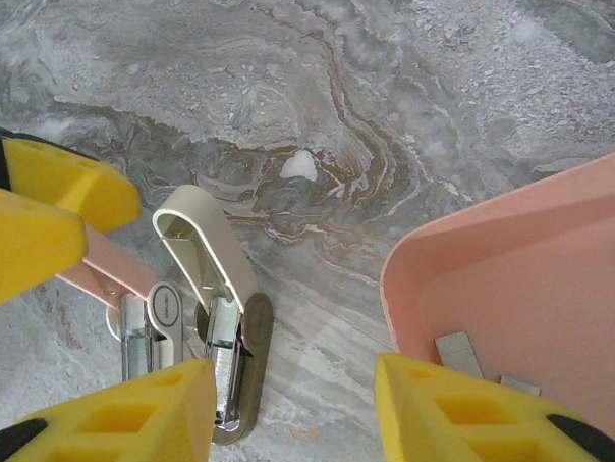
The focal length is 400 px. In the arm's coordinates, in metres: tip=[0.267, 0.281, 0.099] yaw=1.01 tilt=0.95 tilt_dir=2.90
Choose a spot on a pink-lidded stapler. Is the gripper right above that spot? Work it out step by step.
Pink-lidded stapler: pixel (116, 286)
Going straight down, the gripper lands at: (375, 388)
Gap right in the image ~ -0.116 m
Gap up in the image ~ 0.049 m
Image right, in the arm's axes = (cos(yaw), sin(yaw)) = (cos(1.01), sin(1.01)) = (0.532, 0.847)
Image up, in the arm's axes = (-sin(yaw), cos(yaw)) = (-0.847, 0.532)
Move = gap right * image right + gap up * image up = -0.116 * (0.532, 0.847) + 0.049 * (-0.847, 0.532) = (-0.103, -0.072) m
Goal = tip + move = (0.267, 0.281) + (-0.103, -0.072) = (0.164, 0.209) m
Length of the move = sqrt((-0.103)**2 + (-0.072)**2) = 0.126 m
Lined up (within 0.02 m)? 0.126 >= 0.02, so no
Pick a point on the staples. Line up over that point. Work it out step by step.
Staples: pixel (459, 352)
Going straight down, the gripper lands at: (375, 388)
Gap right in the image ~ 0.035 m
Gap up in the image ~ 0.012 m
Image right, in the arm's axes = (cos(yaw), sin(yaw)) = (cos(1.01), sin(1.01)) = (0.532, 0.847)
Image up, in the arm's axes = (-sin(yaw), cos(yaw)) = (-0.847, 0.532)
Move = gap right * image right + gap up * image up = 0.035 * (0.532, 0.847) + 0.012 * (-0.847, 0.532) = (0.008, 0.036) m
Goal = tip + move = (0.267, 0.281) + (0.008, 0.036) = (0.275, 0.317) m
Length of the move = sqrt(0.008**2 + 0.036**2) = 0.037 m
Lined up before moving (within 0.02 m)? 0.037 >= 0.02, so no
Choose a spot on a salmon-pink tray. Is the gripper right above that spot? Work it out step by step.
Salmon-pink tray: pixel (493, 265)
Going straight down, the gripper lands at: (375, 388)
Gap right in the image ~ 0.053 m
Gap up in the image ~ 0.044 m
Image right, in the arm's axes = (cos(yaw), sin(yaw)) = (cos(1.01), sin(1.01)) = (0.532, 0.847)
Image up, in the arm's axes = (-sin(yaw), cos(yaw)) = (-0.847, 0.532)
Move = gap right * image right + gap up * image up = 0.053 * (0.532, 0.847) + 0.044 * (-0.847, 0.532) = (-0.009, 0.068) m
Goal = tip + move = (0.267, 0.281) + (-0.009, 0.068) = (0.258, 0.349) m
Length of the move = sqrt((-0.009)**2 + 0.068**2) = 0.069 m
Lined up (within 0.02 m)? 0.069 >= 0.02, so no
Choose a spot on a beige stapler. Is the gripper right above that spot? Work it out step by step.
Beige stapler: pixel (218, 306)
Going straight down, the gripper lands at: (375, 388)
Gap right in the image ~ -0.061 m
Gap up in the image ~ 0.035 m
Image right, in the arm's axes = (cos(yaw), sin(yaw)) = (cos(1.01), sin(1.01)) = (0.532, 0.847)
Image up, in the arm's axes = (-sin(yaw), cos(yaw)) = (-0.847, 0.532)
Move = gap right * image right + gap up * image up = -0.061 * (0.532, 0.847) + 0.035 * (-0.847, 0.532) = (-0.062, -0.033) m
Goal = tip + move = (0.267, 0.281) + (-0.062, -0.033) = (0.205, 0.248) m
Length of the move = sqrt((-0.062)**2 + (-0.033)**2) = 0.070 m
Lined up (within 0.02 m)? 0.070 >= 0.02, so no
